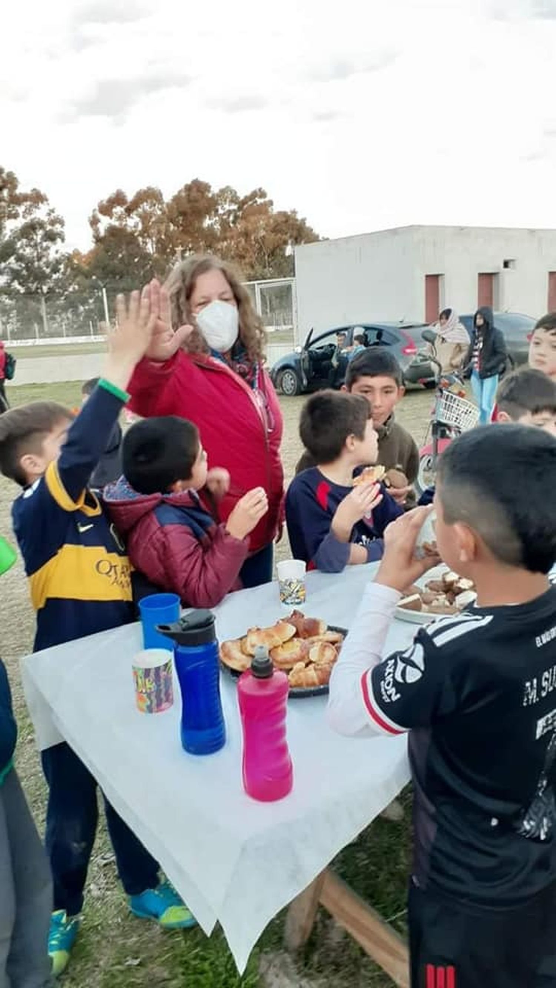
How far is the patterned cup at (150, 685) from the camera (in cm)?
159.6
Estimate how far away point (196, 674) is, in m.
1.414
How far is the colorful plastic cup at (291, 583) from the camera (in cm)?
216.6
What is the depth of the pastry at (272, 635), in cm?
172.4
